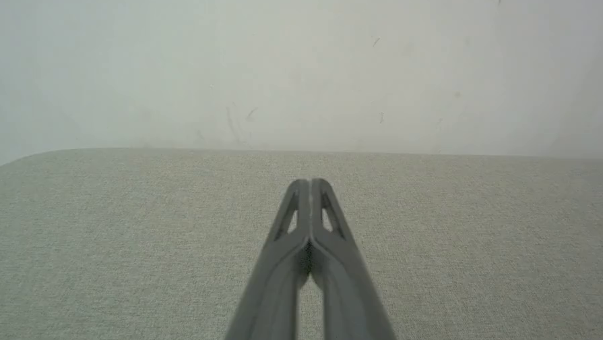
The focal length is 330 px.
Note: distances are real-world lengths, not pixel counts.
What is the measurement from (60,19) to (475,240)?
657mm

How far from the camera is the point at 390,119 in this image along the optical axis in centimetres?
60.4

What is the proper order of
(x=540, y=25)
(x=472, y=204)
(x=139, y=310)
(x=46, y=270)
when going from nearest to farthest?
(x=139, y=310), (x=46, y=270), (x=472, y=204), (x=540, y=25)

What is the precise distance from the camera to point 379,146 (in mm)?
625

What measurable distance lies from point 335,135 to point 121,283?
0.443 meters

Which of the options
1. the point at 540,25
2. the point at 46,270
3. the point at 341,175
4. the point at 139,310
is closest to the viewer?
the point at 139,310

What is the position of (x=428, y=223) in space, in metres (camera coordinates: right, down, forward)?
(0.120, 0.051, 0.307)

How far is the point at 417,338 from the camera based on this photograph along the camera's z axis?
0.208 metres

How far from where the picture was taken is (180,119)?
0.609 metres

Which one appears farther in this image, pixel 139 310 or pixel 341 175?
pixel 341 175

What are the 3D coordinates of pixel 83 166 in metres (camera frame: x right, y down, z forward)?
(-0.269, -0.005, 0.419)

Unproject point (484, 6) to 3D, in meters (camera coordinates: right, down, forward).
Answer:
(0.294, -0.265, 0.506)

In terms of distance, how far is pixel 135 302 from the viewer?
0.238 m

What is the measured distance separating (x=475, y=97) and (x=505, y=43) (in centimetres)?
10.1

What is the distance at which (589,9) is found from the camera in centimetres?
50.1

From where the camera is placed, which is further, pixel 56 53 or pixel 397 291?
pixel 56 53

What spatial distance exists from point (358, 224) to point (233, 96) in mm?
376

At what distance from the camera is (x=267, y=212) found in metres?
0.324

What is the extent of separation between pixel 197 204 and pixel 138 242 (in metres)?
0.065

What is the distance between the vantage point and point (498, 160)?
43.1cm

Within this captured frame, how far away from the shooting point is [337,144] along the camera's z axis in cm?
63.0

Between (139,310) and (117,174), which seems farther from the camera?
(117,174)

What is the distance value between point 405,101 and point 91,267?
1.701 ft
